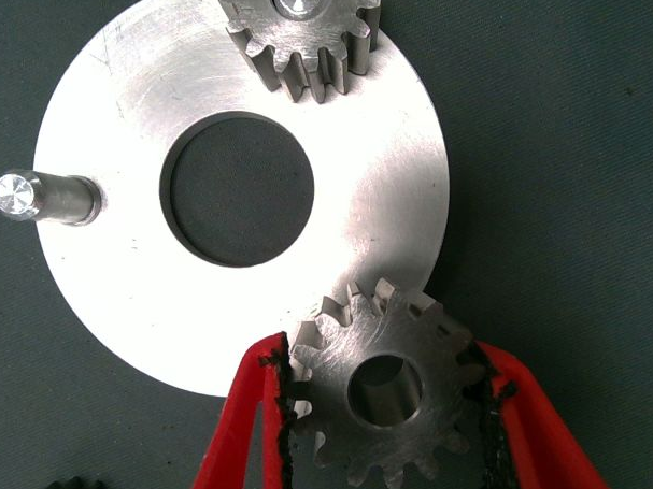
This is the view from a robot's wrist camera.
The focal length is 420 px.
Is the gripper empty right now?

No, it's holding a gear.

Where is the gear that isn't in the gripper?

On the metal plate, near its top edge.

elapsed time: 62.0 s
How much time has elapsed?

62.0 s

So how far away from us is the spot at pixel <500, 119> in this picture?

That's 5.4 inches.

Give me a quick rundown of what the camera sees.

A round silver metal plate with a big center hole lies on a dark surface, with a metal pin sticking up on its left side and a gear at its top edge. Red gripper fingers hold another metal gear in the foreground, overlapping the plate's lower edge. A small dark object is partly visible in the bottom left corner.

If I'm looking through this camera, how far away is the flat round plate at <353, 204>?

It's 5.2 inches away.

